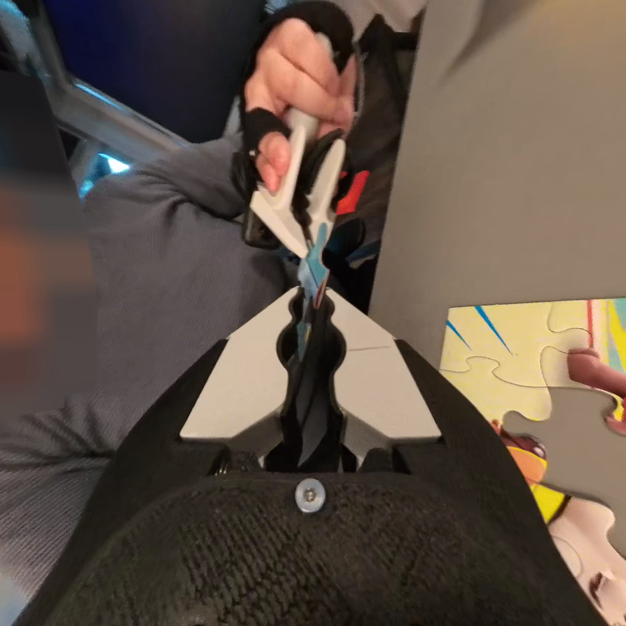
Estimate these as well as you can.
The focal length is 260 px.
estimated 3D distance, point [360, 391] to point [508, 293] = 5.4 inches.
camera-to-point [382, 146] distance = 69.2 inches.
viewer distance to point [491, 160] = 7.8 inches.
